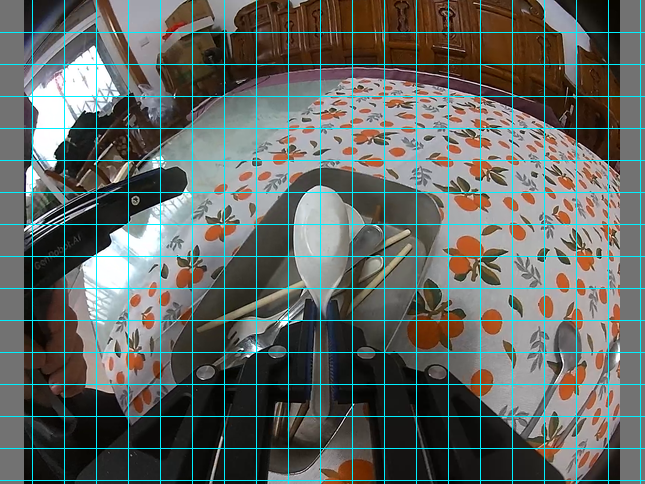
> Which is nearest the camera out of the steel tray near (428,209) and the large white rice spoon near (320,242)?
The large white rice spoon
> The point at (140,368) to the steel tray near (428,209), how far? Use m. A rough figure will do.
~0.34 meters
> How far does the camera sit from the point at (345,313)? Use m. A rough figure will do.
~0.17 meters
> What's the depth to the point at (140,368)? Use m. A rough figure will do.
~0.18 meters
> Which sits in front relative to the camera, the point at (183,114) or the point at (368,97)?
The point at (368,97)
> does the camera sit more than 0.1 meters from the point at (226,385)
Nope
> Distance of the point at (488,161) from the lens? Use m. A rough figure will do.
~0.23 meters
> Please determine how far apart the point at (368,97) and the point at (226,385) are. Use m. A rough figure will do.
~0.50 meters
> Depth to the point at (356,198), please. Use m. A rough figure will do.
~0.20 meters
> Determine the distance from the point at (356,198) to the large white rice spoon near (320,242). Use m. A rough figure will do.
~0.10 meters
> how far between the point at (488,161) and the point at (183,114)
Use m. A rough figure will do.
~1.80 meters
